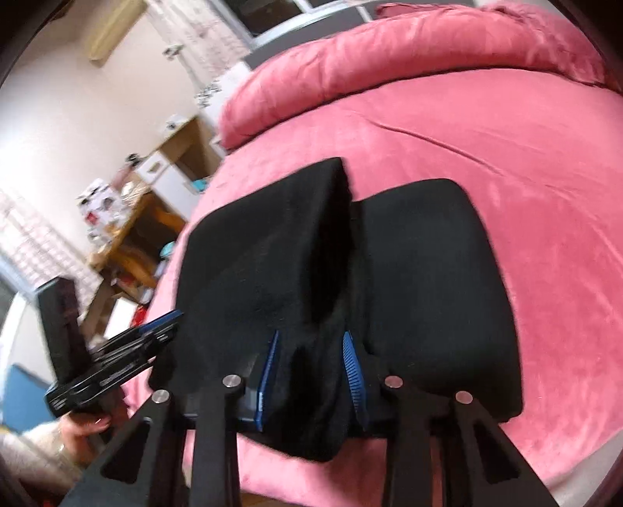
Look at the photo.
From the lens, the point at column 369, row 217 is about 17 cm away.
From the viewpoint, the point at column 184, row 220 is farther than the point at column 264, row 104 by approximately 86 cm.
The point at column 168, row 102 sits 150 cm from the camera.
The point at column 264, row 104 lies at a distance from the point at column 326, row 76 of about 20 cm.
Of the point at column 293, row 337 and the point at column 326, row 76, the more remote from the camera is the point at column 326, row 76.
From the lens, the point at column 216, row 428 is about 5 cm away.
